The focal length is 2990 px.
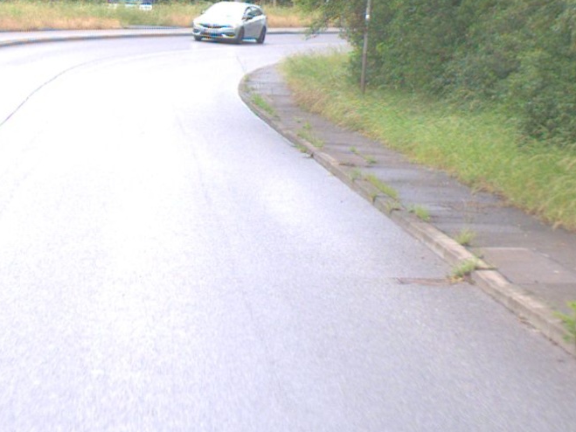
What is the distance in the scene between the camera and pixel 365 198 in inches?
1198

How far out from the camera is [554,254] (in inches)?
877

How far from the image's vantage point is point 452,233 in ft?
80.6

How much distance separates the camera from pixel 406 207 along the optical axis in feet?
93.8

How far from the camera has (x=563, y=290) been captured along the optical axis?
19.2 m

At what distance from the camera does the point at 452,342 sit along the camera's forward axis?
54.8 feet
